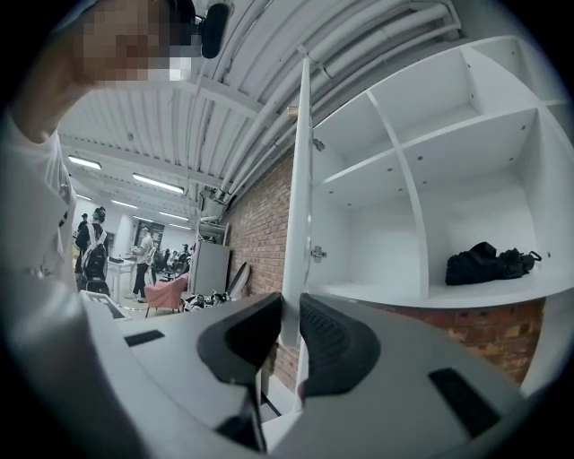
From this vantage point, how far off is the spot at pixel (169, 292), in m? Around 1.643m
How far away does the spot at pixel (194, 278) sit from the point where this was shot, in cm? Around 175.0cm
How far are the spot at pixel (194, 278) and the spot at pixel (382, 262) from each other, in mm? Around 2320mm
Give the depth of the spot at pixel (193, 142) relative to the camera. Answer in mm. Around 1681mm
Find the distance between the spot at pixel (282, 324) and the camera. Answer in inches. Around 4.0in
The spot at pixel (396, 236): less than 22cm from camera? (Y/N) N
